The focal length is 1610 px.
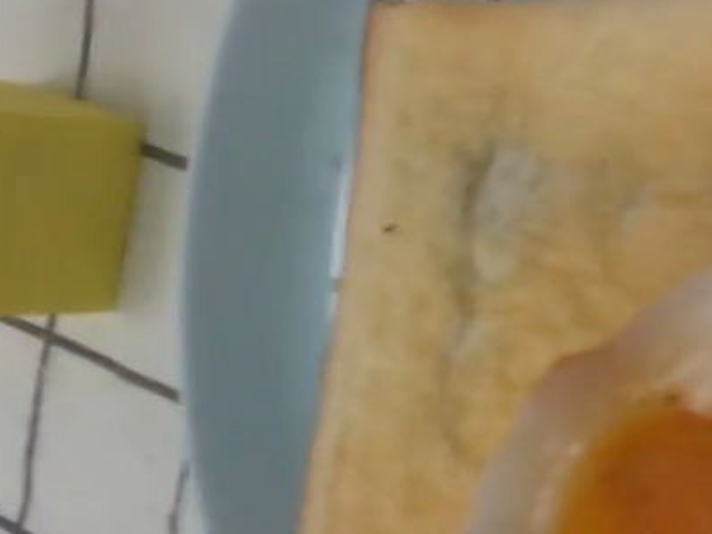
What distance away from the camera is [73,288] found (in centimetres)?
29.4

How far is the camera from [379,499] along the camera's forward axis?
21.5cm

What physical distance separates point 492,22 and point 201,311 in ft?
0.237

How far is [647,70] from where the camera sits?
0.193 meters

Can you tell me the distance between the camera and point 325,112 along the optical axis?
0.830ft

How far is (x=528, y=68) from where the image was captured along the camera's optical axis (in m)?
0.206

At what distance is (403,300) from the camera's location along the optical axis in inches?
8.54

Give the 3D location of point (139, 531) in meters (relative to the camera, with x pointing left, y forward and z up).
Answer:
(0.040, 0.295, -0.048)

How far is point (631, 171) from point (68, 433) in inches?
6.03

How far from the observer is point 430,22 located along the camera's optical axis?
218 mm

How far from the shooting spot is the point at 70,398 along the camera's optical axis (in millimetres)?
311

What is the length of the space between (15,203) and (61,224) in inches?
0.40

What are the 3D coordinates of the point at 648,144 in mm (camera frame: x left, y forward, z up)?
(-35, 192, 15)

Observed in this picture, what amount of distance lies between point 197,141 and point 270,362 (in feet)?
0.120

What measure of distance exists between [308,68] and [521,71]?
0.171ft

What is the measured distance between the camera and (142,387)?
29.5 cm

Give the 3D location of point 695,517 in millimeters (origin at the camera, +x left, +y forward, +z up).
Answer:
(-37, 173, -27)

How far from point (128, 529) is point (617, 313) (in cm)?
13.5
